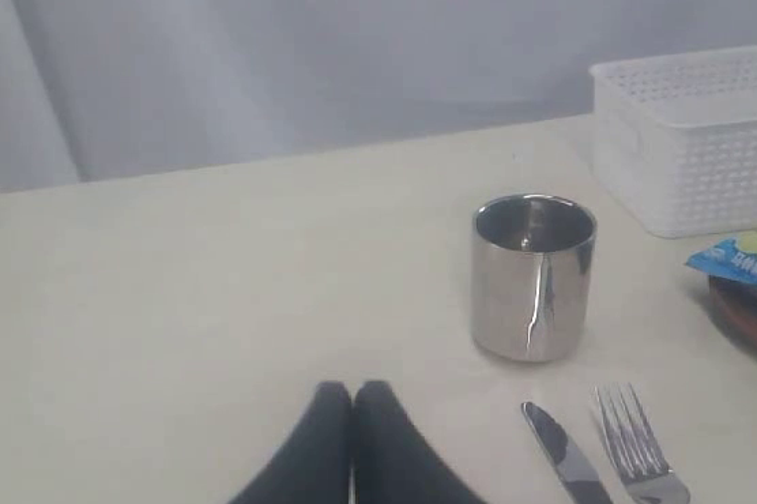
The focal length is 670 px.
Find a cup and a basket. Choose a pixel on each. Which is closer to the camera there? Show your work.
Cup: pixel (535, 275), depth: about 34.2 cm
Basket: pixel (700, 134), depth: about 42.5 cm
Compare the depths: 34.2 < 42.5
Closer: cup
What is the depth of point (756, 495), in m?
0.301
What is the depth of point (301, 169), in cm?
63.7
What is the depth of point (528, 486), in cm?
31.3
